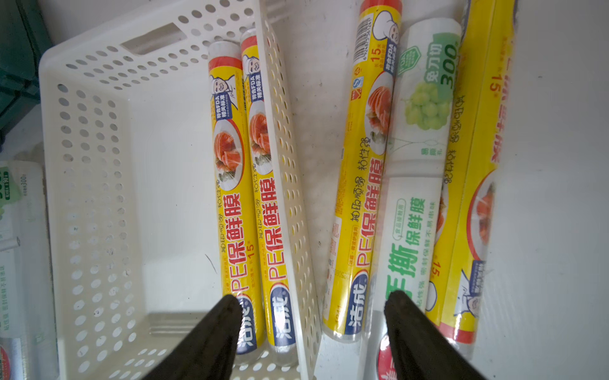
> Estimate the distance between the fingertips and the white basket near (127, 129). (in m)
Approx. 0.334 m
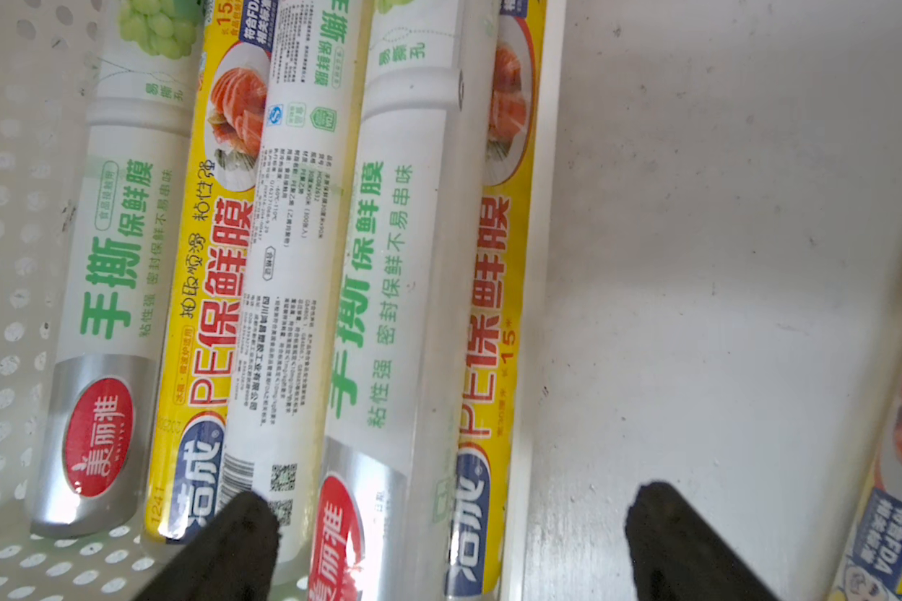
> Estimate the distance between the fingertips and the white basket near (20, 594). (in m)
Approx. 0.223 m
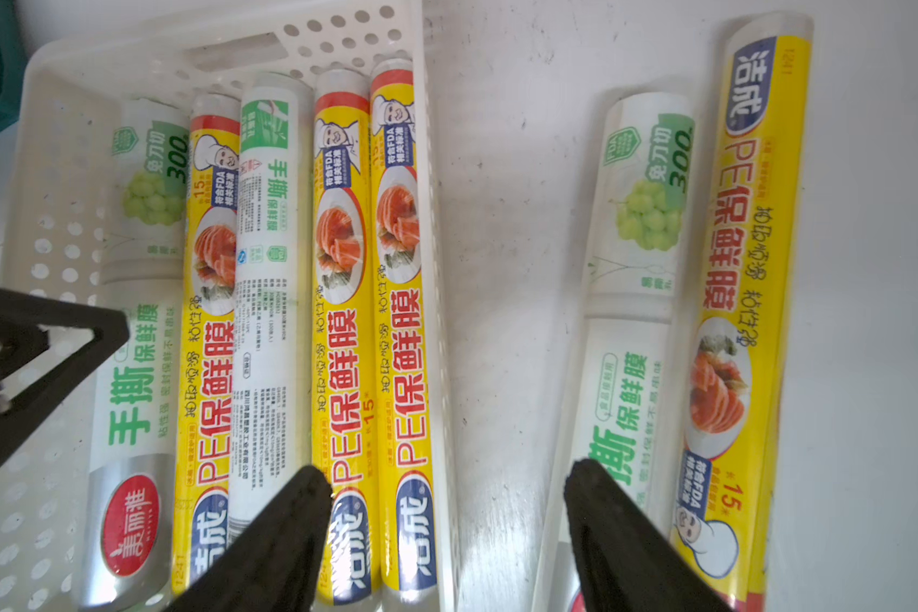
> Estimate the distance between the fingertips and the white basket near (348, 23). (in m)
Approx. 0.234 m
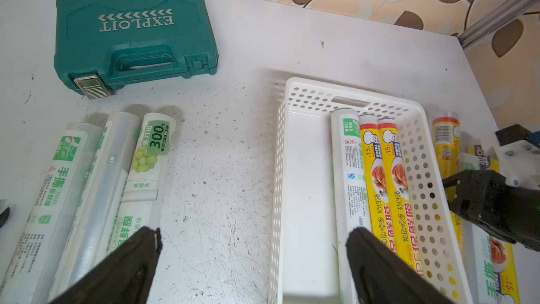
> Estimate the distance between the fingertips and the green tool case near (135, 31). (in m)
Approx. 0.367 m
